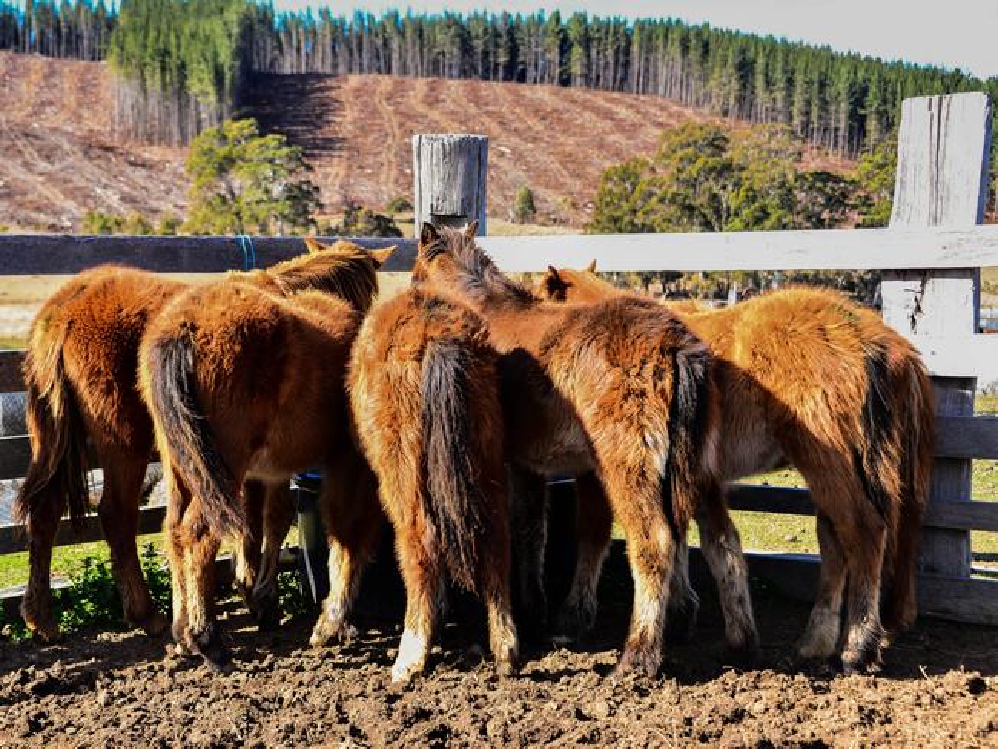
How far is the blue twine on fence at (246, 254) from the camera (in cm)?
632.8
